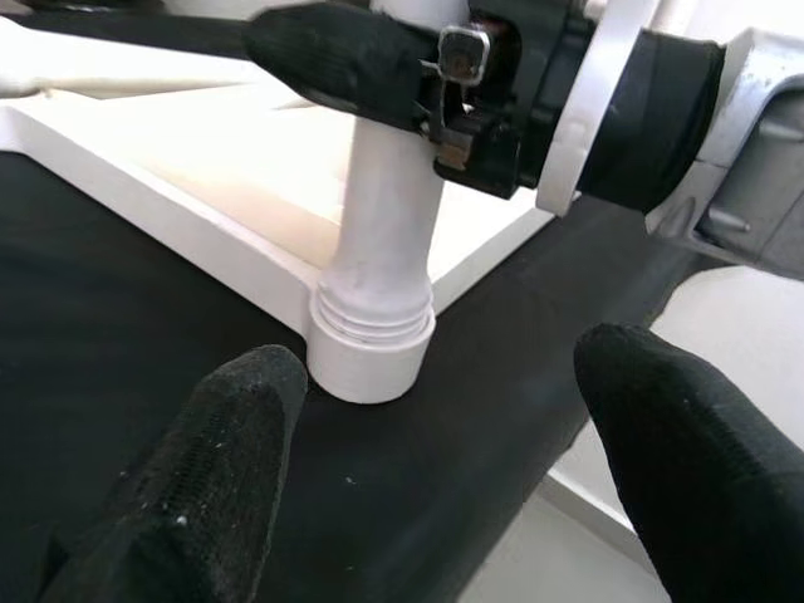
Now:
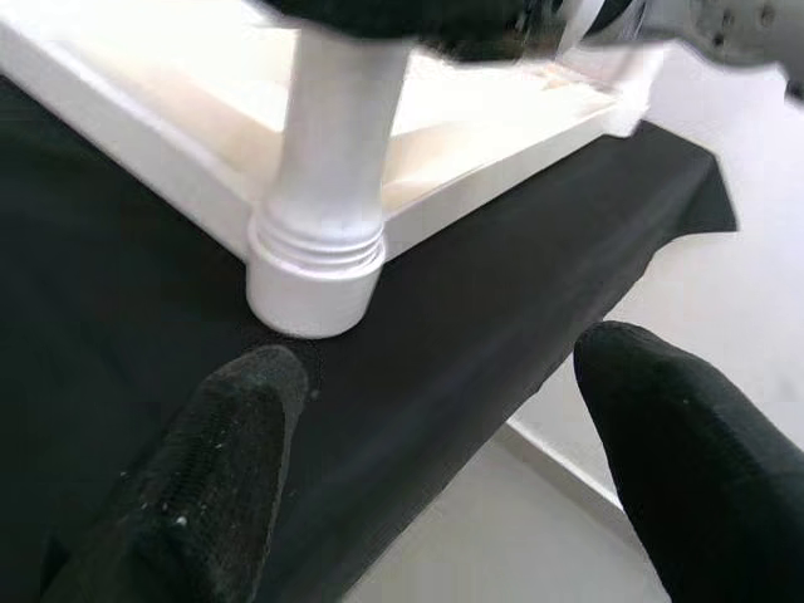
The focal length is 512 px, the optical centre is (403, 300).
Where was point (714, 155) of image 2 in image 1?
hidden
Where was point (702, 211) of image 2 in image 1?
hidden
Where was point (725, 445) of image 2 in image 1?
on the gripper
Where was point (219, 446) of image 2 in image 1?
on the gripper
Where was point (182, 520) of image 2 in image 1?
on the gripper
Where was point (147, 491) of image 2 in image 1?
on the gripper
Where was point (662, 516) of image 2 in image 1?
on the gripper
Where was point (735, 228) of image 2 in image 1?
hidden
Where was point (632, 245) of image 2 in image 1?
[656, 288]
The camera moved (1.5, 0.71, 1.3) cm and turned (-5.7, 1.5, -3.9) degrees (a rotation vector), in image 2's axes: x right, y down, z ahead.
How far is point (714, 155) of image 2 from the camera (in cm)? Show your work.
Same point in image 1: hidden, so can't triangulate
Depth ~ 63.5 cm
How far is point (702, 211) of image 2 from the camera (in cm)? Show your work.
Same point in image 1: hidden, so can't triangulate
Depth ~ 66.7 cm
